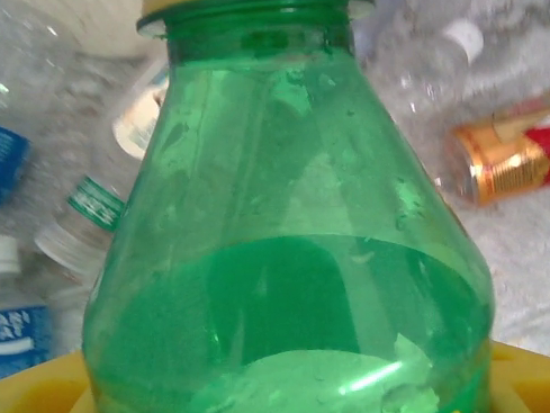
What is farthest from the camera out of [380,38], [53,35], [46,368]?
[380,38]

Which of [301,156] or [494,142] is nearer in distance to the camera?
[301,156]

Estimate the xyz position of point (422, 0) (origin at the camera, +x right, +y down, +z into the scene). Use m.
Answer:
(0.119, -0.167, 0.345)

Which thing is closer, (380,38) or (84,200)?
(84,200)

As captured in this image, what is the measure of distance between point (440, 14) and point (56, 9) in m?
0.28

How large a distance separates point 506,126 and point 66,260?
27.5cm

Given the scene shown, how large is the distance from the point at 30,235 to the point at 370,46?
0.28 metres

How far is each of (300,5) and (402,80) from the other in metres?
0.30

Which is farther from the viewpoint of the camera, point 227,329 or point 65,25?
point 65,25

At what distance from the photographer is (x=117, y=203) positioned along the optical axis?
25.8 centimetres

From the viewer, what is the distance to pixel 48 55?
11.26 inches

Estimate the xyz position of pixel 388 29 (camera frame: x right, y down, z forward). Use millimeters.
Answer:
(89, -139, 338)

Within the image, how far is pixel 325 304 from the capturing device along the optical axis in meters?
0.05

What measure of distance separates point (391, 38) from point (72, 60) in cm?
23.7

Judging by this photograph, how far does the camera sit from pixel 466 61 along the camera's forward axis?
291 mm

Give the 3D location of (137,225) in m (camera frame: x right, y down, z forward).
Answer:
(-0.018, 0.003, 0.060)

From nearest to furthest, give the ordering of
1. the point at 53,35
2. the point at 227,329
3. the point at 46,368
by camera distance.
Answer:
1. the point at 227,329
2. the point at 46,368
3. the point at 53,35

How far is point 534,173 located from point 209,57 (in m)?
0.27

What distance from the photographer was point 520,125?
0.27 m

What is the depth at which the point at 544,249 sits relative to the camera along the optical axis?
1.019 ft

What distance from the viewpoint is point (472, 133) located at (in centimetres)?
27.4

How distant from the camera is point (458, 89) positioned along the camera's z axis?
1.087ft

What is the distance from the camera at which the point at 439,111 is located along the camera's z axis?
327 millimetres
